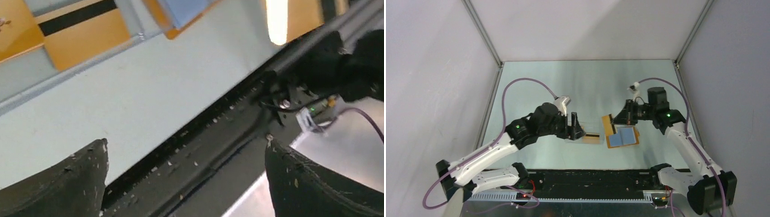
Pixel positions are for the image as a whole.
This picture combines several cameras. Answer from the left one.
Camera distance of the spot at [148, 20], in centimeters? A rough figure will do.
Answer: ~37 cm
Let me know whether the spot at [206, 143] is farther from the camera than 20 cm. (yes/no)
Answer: yes
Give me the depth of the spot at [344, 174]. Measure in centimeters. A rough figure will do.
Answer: ~60 cm
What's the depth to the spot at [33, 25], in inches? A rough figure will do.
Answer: ~11 in
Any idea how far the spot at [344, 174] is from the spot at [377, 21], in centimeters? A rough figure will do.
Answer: ~31 cm
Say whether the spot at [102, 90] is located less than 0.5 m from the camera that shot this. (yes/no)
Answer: yes
